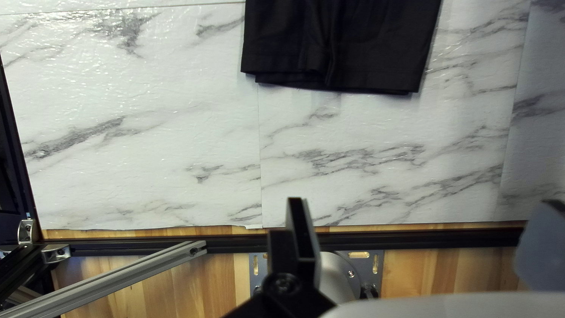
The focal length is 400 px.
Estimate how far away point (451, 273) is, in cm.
56.2
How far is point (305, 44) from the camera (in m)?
0.450
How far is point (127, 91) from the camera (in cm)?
48.5
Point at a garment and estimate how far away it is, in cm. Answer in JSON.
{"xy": [347, 45], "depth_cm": 45.1}
